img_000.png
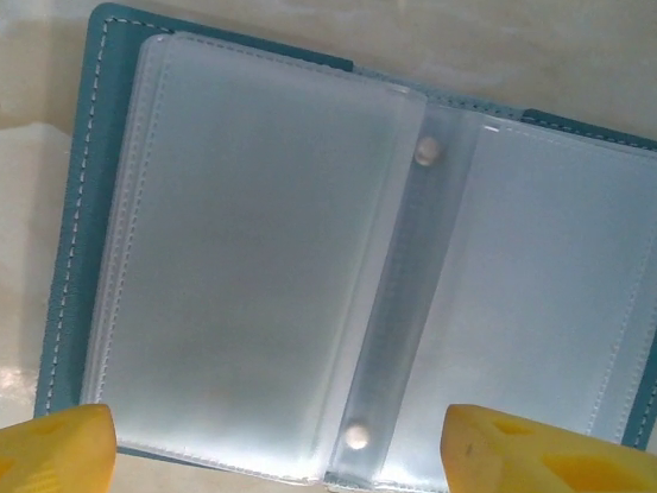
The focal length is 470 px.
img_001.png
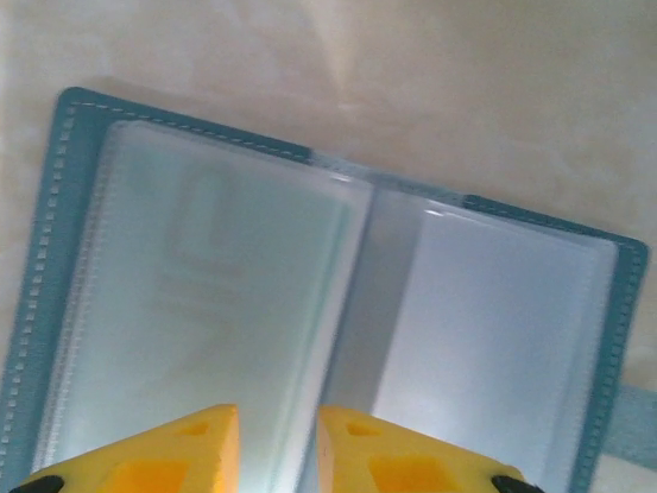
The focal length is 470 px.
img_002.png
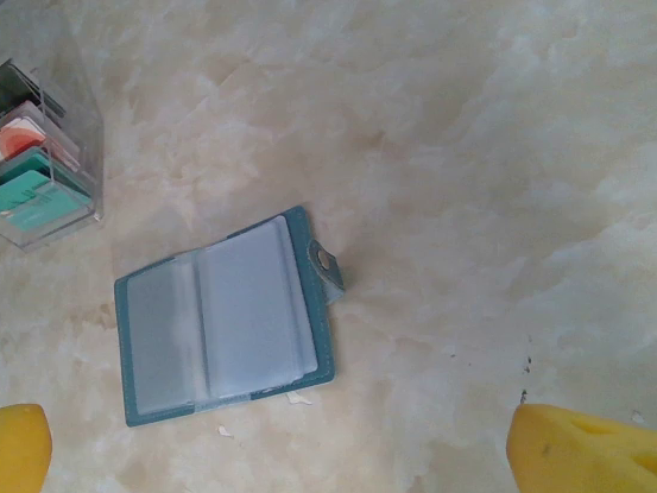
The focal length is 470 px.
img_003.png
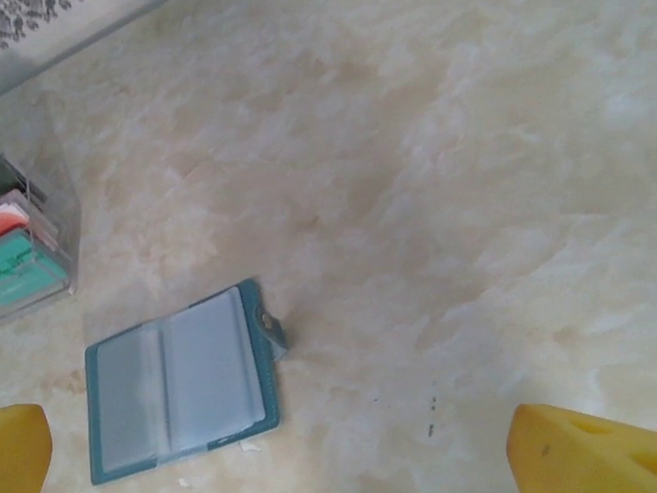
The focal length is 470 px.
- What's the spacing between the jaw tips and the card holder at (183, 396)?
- 24.2 cm.
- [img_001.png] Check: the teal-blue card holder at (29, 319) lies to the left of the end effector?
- Yes.
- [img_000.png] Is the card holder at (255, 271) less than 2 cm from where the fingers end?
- No.
